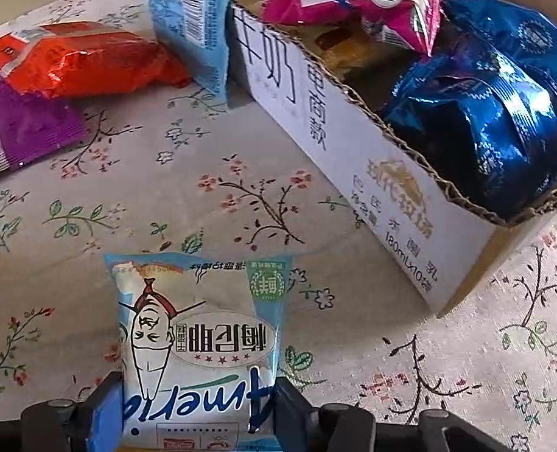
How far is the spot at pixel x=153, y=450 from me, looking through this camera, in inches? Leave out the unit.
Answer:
4.6
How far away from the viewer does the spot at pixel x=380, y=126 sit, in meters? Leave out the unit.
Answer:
0.152
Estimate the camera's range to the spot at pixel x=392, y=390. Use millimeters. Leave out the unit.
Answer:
164
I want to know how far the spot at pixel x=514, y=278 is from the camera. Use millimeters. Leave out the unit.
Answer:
190
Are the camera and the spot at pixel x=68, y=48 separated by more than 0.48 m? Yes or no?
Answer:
no
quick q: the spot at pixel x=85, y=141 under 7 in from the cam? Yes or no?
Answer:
no
